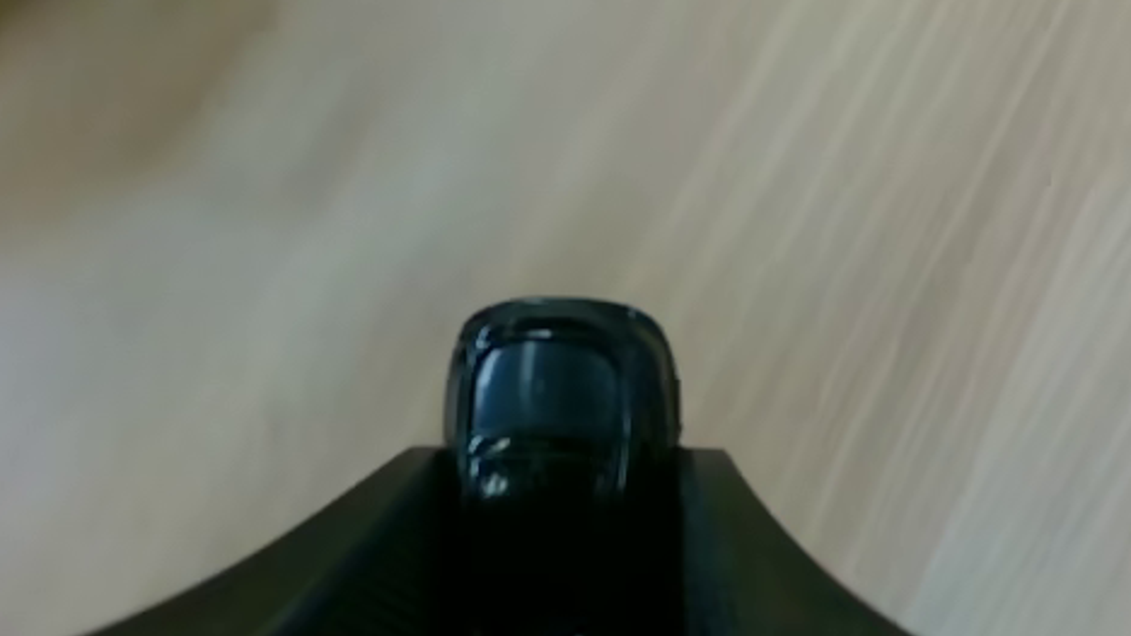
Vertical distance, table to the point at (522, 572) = 3.4 inches
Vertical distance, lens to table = 7.8 inches
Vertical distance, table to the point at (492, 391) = 3.5 inches
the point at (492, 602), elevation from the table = 3.3 inches
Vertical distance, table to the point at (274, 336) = 0.0 inches
